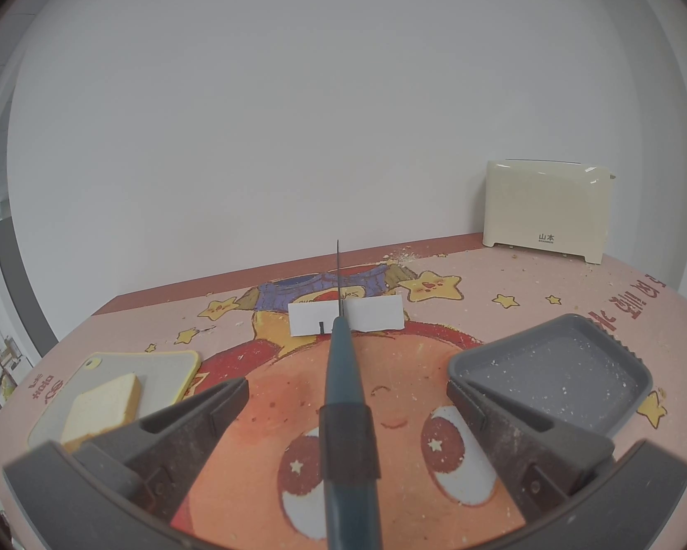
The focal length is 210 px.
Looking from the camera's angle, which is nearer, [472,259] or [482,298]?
[482,298]

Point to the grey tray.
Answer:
[551, 370]

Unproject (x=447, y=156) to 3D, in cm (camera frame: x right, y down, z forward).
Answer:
(21.0, -24.1, 37.2)

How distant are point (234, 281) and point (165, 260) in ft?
0.742

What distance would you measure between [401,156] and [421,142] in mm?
52

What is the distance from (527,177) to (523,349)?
0.991ft

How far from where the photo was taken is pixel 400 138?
1.174 feet

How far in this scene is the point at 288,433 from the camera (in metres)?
0.122

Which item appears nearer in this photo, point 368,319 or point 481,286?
point 368,319

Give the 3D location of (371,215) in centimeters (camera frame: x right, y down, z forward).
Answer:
(5.6, -11.9, 41.7)

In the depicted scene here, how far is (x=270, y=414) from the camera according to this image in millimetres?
136

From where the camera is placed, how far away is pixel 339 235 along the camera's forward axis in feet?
1.411

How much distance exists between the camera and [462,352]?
0.142m

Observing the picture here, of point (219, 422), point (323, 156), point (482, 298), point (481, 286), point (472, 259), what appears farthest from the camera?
point (323, 156)

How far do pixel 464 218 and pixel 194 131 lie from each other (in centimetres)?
59.8

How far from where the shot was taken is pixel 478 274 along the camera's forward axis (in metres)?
0.273

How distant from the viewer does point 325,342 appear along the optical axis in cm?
20.2

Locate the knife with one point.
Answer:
(348,454)

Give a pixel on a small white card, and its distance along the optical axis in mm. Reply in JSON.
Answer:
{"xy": [378, 315], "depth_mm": 202}

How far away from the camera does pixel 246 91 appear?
1.010 feet
